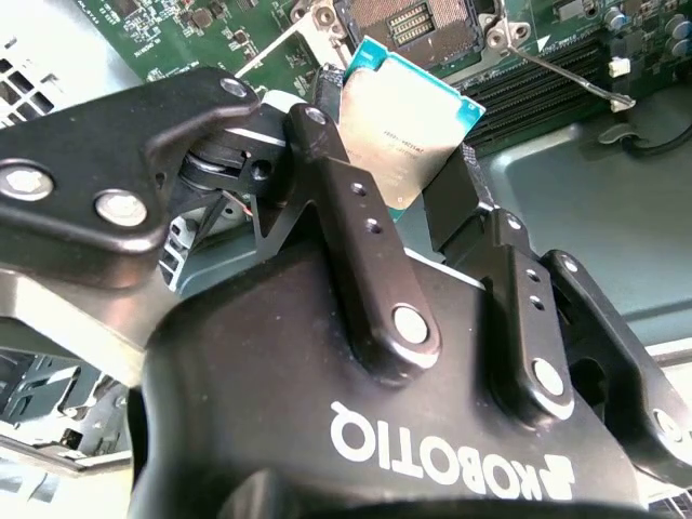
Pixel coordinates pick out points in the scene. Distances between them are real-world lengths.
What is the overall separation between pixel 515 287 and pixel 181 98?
3.37 inches

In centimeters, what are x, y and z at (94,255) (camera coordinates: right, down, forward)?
(-3.9, 0.0, 6.6)

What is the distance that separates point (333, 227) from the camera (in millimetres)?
85

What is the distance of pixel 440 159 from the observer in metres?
0.163

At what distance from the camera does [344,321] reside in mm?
77

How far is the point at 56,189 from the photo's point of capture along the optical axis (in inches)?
2.56

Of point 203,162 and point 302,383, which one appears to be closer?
point 302,383

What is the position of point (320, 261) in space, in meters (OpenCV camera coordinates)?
(-0.005, 0.001, 0.084)

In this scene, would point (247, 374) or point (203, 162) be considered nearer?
point (247, 374)

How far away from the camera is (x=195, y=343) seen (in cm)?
6.2

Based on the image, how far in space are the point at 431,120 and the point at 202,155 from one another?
0.080 meters

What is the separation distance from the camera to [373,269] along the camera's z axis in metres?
0.077

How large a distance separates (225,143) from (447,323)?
6.9 centimetres

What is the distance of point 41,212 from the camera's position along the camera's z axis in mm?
62

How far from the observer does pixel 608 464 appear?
84 mm

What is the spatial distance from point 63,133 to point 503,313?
3.59 inches
